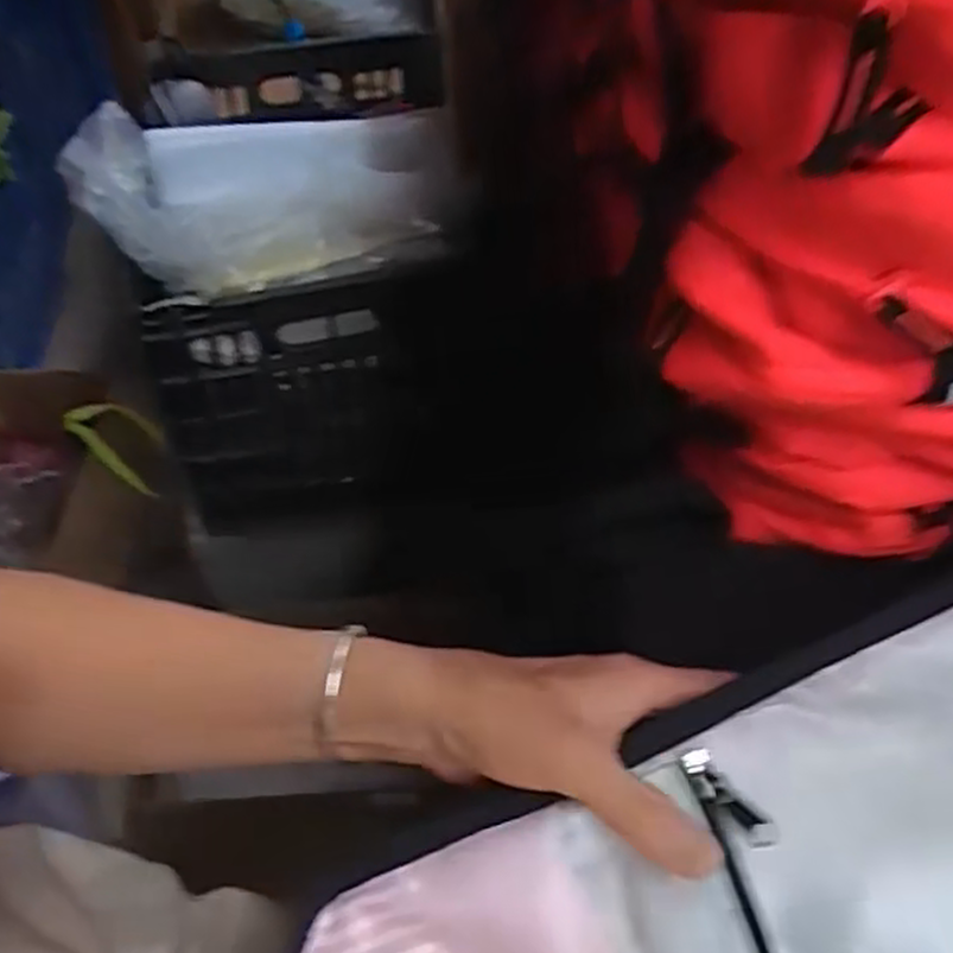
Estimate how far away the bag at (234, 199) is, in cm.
75.5
